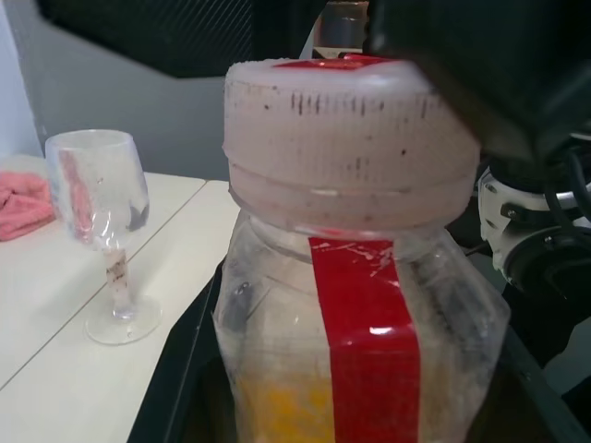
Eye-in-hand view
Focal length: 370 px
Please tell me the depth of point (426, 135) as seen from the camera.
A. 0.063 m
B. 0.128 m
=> A
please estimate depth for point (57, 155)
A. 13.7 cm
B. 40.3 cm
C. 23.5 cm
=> C
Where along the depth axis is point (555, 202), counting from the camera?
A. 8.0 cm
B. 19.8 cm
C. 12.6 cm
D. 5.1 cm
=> B
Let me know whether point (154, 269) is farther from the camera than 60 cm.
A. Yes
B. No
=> B
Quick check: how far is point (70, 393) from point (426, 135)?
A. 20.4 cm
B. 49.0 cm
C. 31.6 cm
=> C
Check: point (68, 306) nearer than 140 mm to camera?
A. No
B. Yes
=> A
